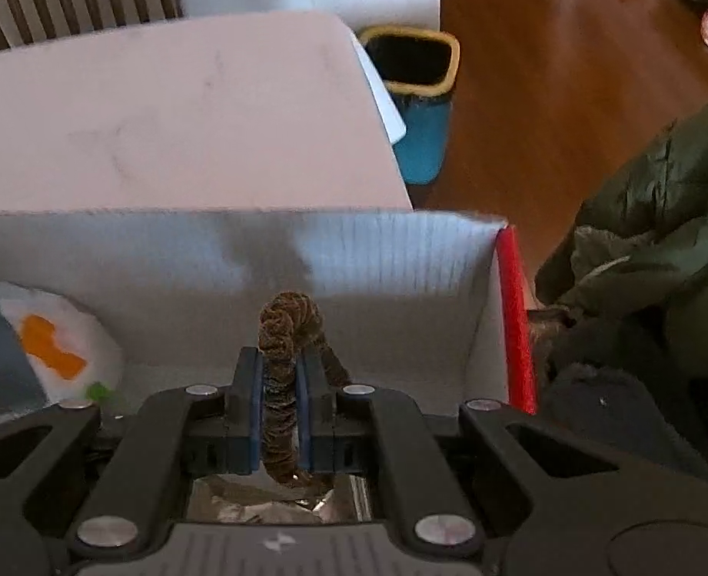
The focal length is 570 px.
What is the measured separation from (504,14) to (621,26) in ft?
1.459

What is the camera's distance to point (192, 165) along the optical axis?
1.157 ft

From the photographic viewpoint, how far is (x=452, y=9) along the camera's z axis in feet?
5.922

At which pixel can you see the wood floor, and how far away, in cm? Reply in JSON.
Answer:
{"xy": [537, 72], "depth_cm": 159.7}

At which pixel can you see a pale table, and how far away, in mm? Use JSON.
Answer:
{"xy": [98, 111], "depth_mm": 391}

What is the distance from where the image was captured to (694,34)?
67.84 inches

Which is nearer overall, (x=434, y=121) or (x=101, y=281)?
(x=101, y=281)

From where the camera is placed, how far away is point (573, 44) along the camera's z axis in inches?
66.22

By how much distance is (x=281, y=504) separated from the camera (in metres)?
0.195

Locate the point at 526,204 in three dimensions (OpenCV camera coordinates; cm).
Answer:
(41.3, -18.8, 131.3)

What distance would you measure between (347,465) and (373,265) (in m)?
0.114

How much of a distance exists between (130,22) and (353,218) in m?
1.051

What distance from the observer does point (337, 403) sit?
0.335 ft

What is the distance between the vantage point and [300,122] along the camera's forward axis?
37.0cm

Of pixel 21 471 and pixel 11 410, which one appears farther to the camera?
pixel 11 410

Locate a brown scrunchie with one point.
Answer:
(283, 351)

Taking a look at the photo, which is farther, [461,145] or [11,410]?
[461,145]

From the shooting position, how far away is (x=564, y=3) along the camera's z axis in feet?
5.978

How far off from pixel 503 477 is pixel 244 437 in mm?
40

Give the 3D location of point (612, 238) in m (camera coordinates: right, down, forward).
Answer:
(0.289, -0.048, 0.593)
